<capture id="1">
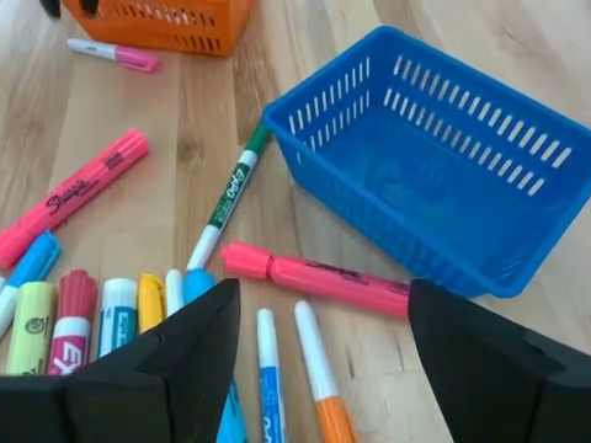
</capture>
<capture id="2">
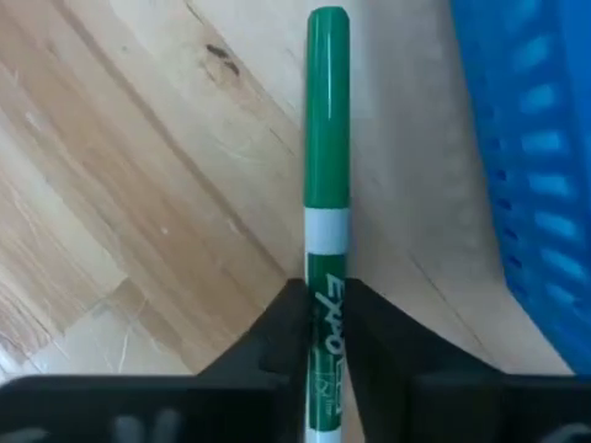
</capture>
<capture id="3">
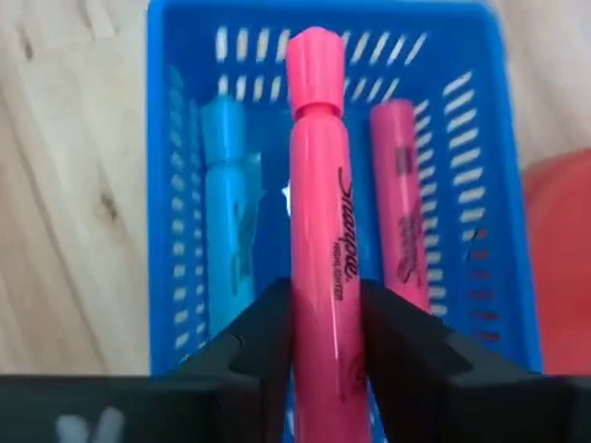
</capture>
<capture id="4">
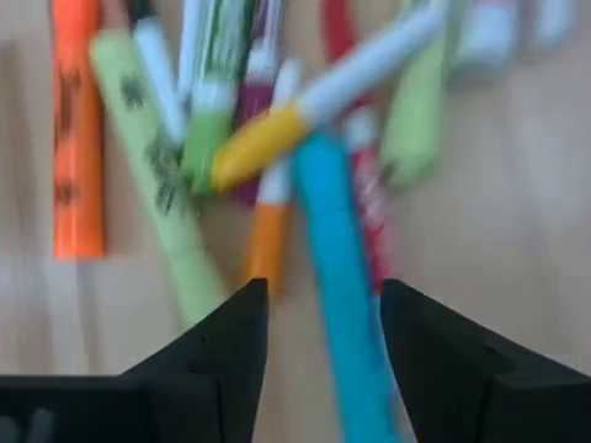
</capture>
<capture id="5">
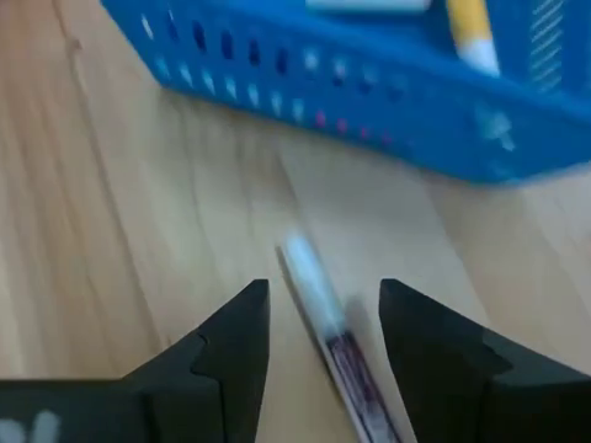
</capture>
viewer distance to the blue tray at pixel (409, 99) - 9.9cm
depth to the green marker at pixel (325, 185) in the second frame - 9.8cm
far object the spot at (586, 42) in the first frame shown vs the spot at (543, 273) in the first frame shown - the spot at (586, 42) in the first frame shown
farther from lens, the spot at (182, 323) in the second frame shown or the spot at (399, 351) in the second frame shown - the spot at (182, 323) in the second frame shown
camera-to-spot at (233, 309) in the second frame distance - 11.2cm
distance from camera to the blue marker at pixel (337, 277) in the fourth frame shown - 13.0cm
